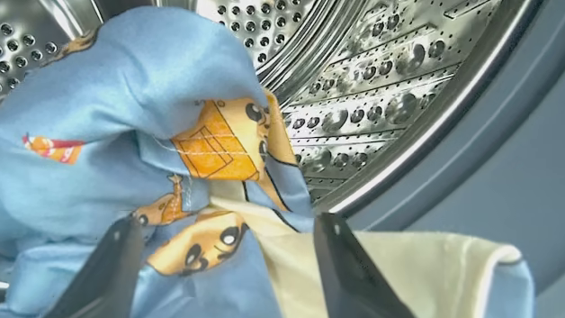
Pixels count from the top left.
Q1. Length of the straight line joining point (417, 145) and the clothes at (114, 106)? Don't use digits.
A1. Twelve centimetres

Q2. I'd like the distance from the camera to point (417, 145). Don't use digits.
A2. Nineteen centimetres

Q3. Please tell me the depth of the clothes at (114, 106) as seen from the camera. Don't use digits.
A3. Fourteen centimetres

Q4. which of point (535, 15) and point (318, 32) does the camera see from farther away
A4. Point (318, 32)

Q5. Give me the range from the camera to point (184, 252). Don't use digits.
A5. Fourteen centimetres

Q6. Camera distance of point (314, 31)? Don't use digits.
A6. Forty-one centimetres

